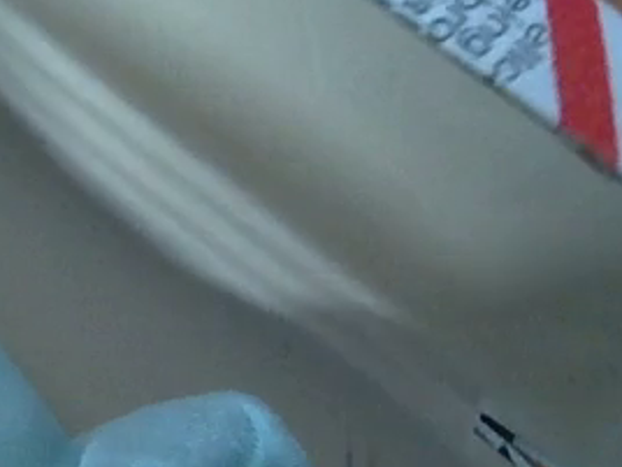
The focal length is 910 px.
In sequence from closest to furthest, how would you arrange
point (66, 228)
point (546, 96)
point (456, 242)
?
point (546, 96) → point (456, 242) → point (66, 228)

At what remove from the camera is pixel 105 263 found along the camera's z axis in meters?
0.115

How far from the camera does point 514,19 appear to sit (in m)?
0.061

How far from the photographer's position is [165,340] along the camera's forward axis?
0.370 feet

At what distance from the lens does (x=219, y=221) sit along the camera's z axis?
0.112 m

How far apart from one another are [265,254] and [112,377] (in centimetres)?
2.4

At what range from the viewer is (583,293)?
8.7 centimetres

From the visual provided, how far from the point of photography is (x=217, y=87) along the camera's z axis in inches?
4.04

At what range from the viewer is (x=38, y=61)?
0.376 ft

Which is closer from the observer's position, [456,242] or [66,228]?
[456,242]

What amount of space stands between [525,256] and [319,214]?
2.6 cm

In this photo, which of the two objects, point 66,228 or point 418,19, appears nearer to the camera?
point 418,19

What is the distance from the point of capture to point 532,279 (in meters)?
0.091

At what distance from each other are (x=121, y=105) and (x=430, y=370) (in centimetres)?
4.9

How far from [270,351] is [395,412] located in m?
0.017

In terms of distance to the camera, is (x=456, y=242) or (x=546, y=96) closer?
(x=546, y=96)

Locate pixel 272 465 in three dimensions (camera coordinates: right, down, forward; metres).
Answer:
(-0.004, 0.024, 0.093)

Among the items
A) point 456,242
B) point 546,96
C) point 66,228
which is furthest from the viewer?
point 66,228

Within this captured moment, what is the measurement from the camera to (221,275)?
0.113 m

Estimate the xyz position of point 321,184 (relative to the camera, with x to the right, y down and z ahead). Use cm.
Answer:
(0.1, -0.6, 10.3)

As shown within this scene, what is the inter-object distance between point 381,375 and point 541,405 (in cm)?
1.9

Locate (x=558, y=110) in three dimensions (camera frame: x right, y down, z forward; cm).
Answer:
(1.6, -0.8, 6.0)

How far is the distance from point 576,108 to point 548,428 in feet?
0.173
